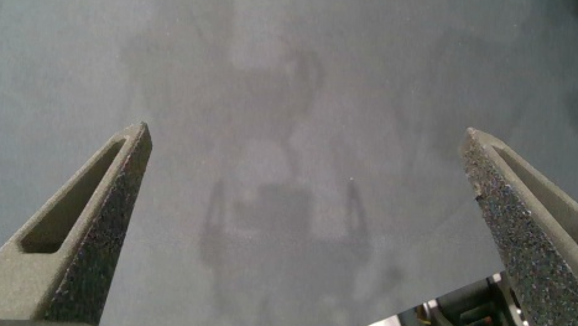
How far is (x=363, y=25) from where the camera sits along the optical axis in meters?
0.33

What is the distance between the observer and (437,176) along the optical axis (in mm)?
336

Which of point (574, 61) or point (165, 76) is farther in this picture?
point (574, 61)

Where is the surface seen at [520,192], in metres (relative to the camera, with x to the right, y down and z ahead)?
(0.055, 0.007, 0.098)

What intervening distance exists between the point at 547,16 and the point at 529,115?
87mm

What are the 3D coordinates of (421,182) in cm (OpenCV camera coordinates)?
(10.8, 1.6, 33.5)

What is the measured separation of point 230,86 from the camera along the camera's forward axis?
325 millimetres

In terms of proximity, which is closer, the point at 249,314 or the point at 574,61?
the point at 249,314

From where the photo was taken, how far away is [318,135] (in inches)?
12.97

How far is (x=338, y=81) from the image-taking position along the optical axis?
33.2 cm

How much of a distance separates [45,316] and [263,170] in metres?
0.26

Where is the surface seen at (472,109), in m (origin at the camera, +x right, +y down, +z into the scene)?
(0.153, -0.045, 0.339)

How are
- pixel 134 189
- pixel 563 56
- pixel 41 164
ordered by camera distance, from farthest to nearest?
pixel 563 56
pixel 41 164
pixel 134 189

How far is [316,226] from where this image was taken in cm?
32.8

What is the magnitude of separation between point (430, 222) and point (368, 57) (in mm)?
145

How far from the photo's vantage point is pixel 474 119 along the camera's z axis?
0.34 meters

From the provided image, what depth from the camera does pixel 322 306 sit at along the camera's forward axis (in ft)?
1.07

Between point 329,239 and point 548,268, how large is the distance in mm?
246

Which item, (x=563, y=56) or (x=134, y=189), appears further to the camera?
(x=563, y=56)

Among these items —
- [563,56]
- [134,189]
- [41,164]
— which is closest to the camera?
[134,189]

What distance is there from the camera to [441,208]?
335mm

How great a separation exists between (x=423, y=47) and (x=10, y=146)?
348mm

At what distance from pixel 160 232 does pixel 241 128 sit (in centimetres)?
10.6
